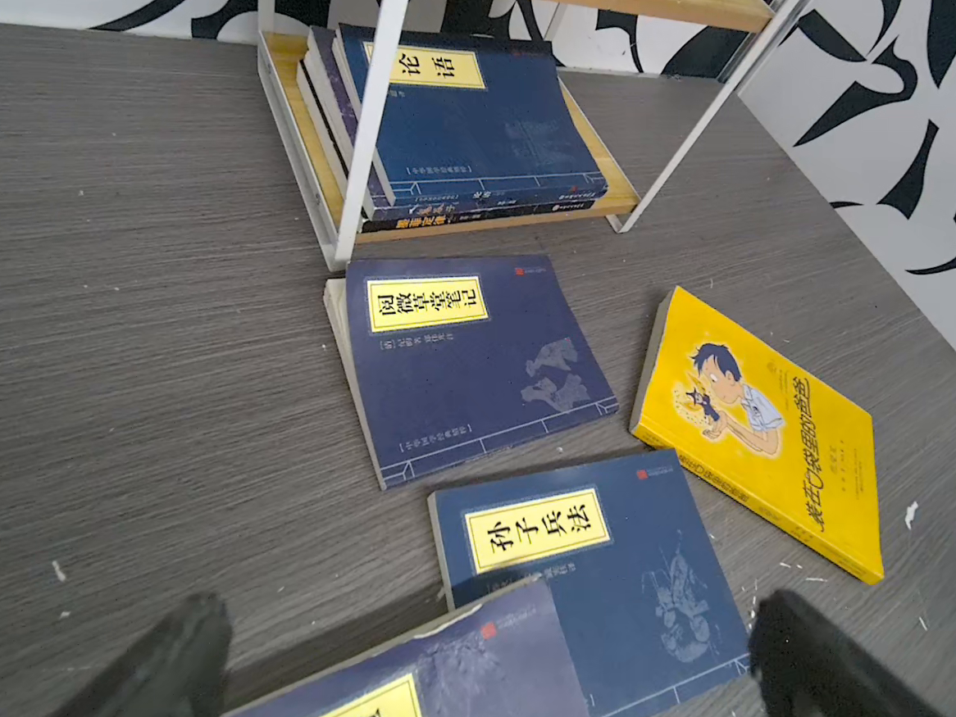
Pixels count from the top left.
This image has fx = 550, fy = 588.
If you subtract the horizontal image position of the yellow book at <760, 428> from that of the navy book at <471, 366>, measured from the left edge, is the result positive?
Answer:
no
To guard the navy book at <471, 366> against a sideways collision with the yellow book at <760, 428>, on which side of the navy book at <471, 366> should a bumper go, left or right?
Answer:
right
